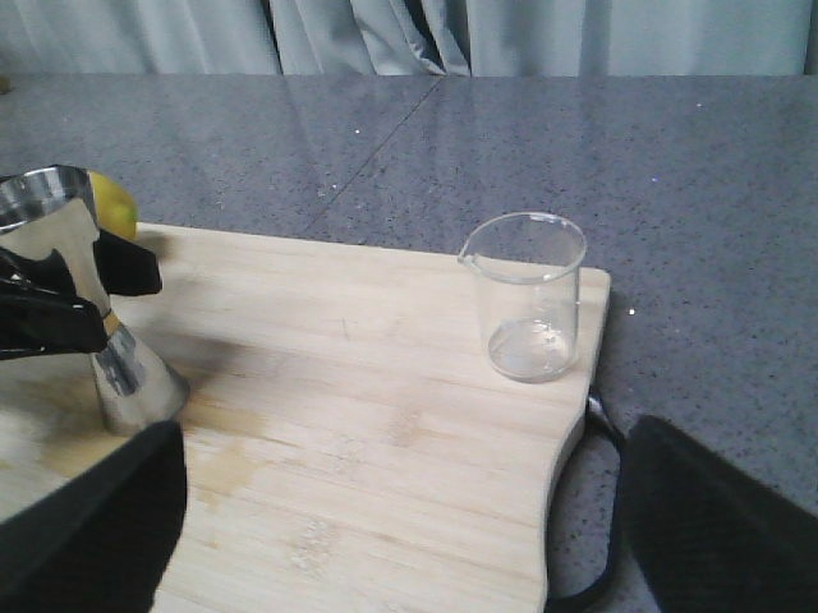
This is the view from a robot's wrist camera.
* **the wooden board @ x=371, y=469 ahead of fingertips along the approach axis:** 113 millimeters
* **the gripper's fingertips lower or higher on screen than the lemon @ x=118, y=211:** lower
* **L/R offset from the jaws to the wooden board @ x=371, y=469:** 16 millimeters left
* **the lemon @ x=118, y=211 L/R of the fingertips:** left
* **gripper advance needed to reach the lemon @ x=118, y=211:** 275 millimeters
